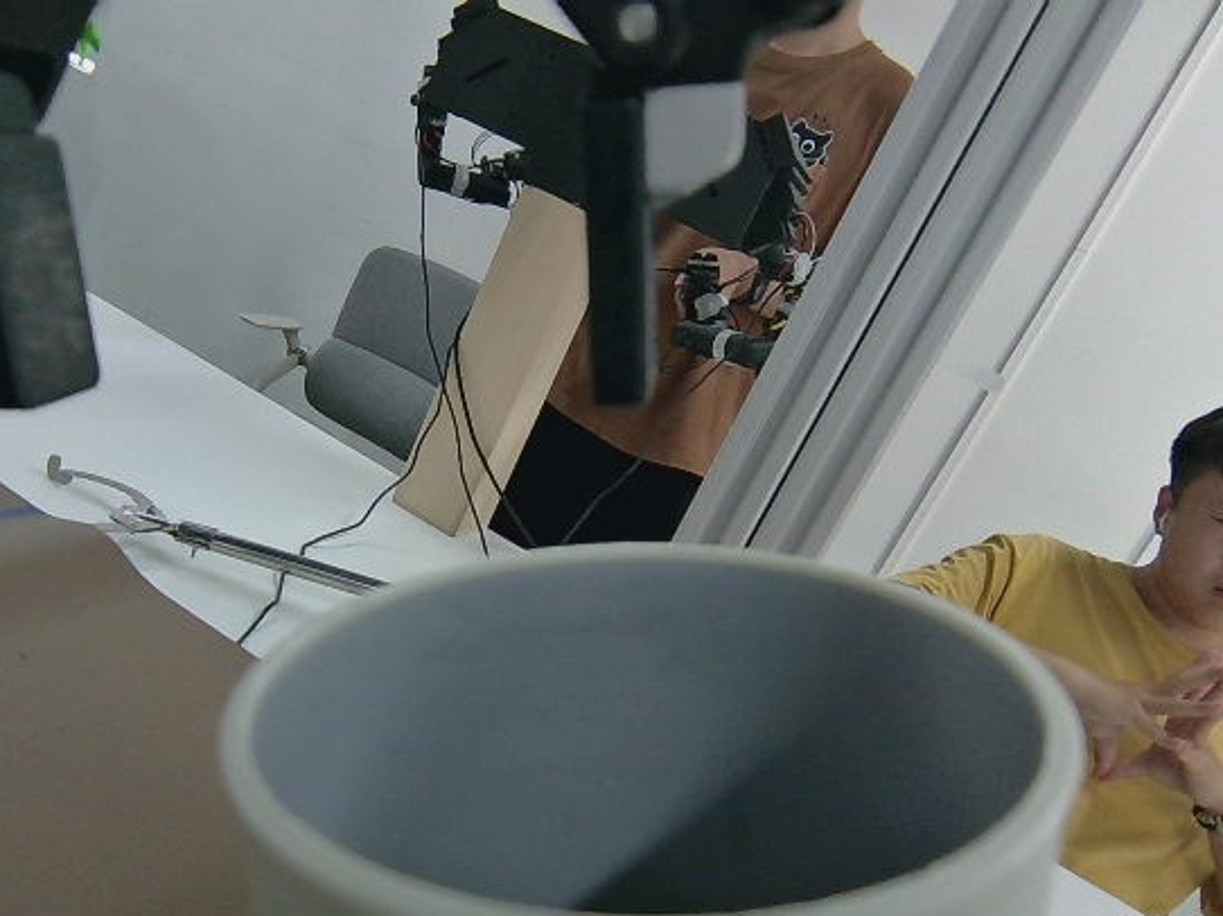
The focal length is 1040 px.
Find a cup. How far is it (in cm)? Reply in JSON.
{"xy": [626, 813], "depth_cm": 14.6}
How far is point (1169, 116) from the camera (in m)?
2.000
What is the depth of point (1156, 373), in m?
2.090
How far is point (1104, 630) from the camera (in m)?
1.308
